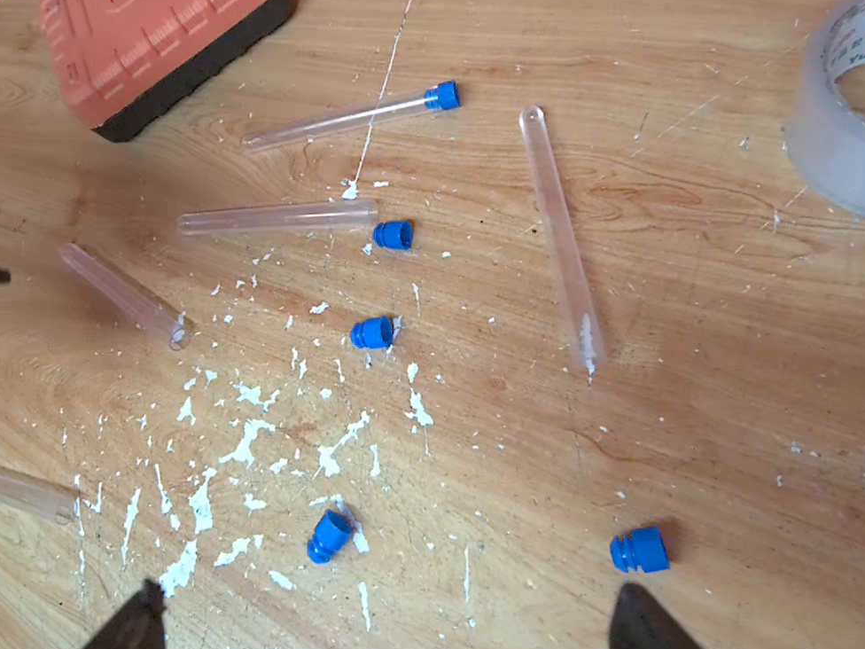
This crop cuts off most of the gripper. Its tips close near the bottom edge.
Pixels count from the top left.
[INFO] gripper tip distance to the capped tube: 358mm
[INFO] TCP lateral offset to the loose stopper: right: 100mm
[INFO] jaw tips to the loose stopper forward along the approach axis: 108mm
